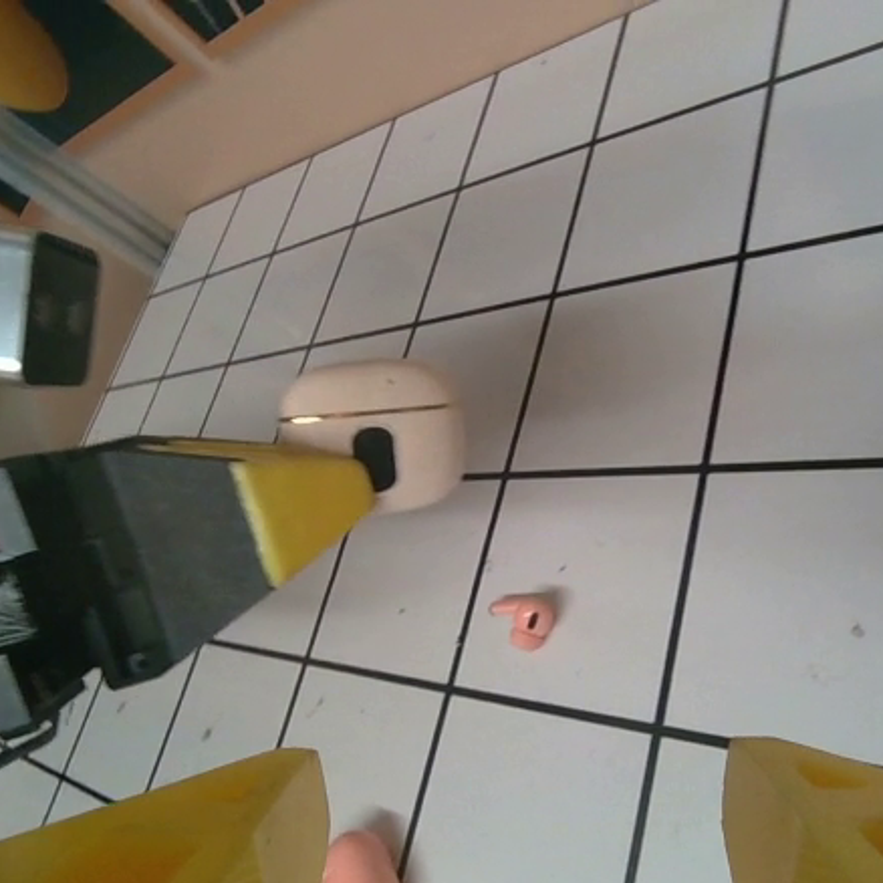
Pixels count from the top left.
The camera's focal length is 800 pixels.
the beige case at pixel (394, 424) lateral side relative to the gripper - left
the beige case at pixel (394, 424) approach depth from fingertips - 143 millimeters
